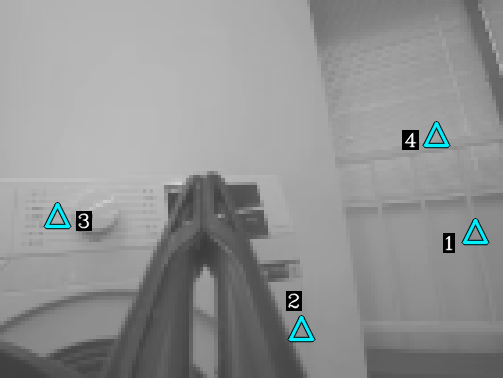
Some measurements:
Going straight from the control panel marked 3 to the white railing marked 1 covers 5.4ft.
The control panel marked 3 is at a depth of 1.3ft.
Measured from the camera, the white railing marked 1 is 4.8ft away.
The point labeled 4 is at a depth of 5.1ft.
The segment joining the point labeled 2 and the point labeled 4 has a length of 4.6ft.
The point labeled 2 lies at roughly 1.6ft from the camera.
